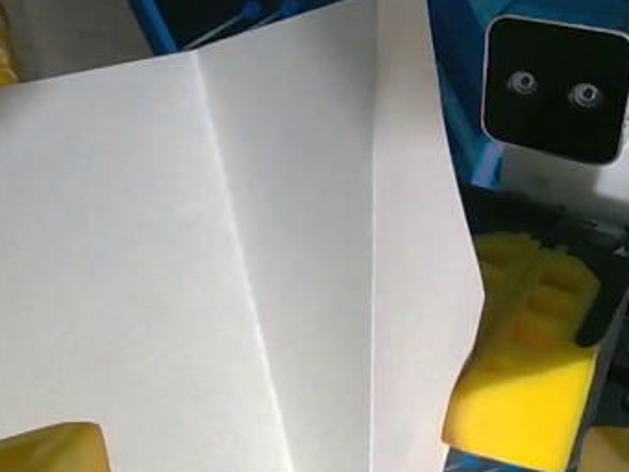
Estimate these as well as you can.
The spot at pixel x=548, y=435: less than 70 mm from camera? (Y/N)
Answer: N
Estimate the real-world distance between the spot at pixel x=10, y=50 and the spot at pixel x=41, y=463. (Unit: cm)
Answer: About 41.4 cm apart.
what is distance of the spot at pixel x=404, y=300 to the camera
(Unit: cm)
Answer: I'd say 15.3 cm.
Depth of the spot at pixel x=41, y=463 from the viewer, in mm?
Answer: Somewhere near 80 mm.
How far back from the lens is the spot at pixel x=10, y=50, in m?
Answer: Depth: 0.438 m.
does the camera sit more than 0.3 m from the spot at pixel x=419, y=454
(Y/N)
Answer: N
